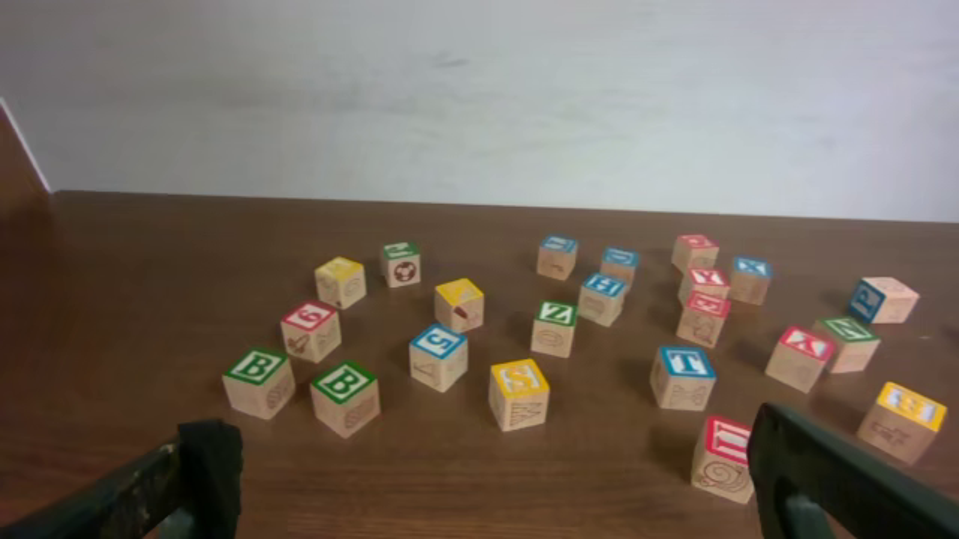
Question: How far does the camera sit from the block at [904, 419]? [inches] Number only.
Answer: 11.6

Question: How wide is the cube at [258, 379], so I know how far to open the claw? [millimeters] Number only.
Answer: 46

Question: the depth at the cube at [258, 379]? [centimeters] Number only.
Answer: 30.3

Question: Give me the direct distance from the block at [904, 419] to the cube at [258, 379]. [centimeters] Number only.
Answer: 39.8

